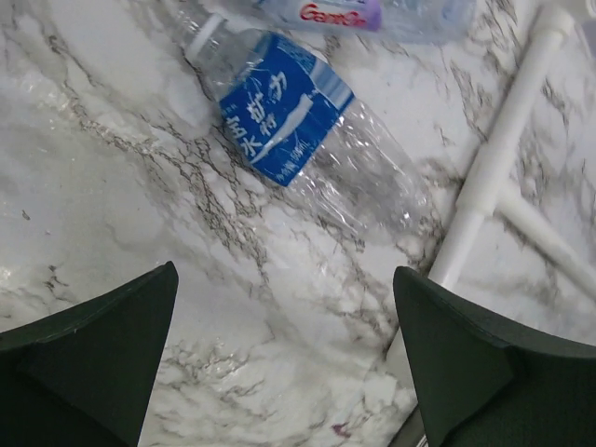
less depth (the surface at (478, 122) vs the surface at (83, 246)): surface at (83, 246)
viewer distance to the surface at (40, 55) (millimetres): 197
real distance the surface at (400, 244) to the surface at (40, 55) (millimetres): 292
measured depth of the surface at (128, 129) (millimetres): 221
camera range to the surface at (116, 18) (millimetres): 210
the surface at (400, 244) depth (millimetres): 334
